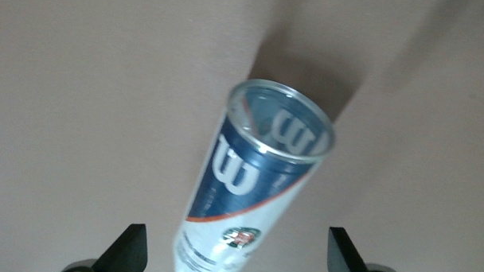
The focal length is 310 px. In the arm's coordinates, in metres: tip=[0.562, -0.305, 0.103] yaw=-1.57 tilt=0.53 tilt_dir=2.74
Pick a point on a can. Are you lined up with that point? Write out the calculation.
Can: at (275, 137)
Where the gripper would land: (254, 193)
Gap right in the picture ≈ 0.003 m
Gap up in the picture ≈ 0.007 m
Picture right, in the arm's axes = (cos(yaw), sin(yaw)) = (cos(-1.57), sin(-1.57)) = (0.001, -1.000)
Picture up, in the arm's axes = (-sin(yaw), cos(yaw)) = (1.000, 0.001)
Move = gap right × picture right + gap up × picture up = 0.003 × (0.001, -1.000) + 0.007 × (1.000, 0.001) = (0.007, -0.003) m
New position = tip + move = (0.562, -0.305) + (0.007, -0.003) = (0.569, -0.308) m
Distance to move = √(0.007² + (-0.003)²) = 0.008 m
Lined up (within 0.02 m)? 0.008 < 0.02, so yes
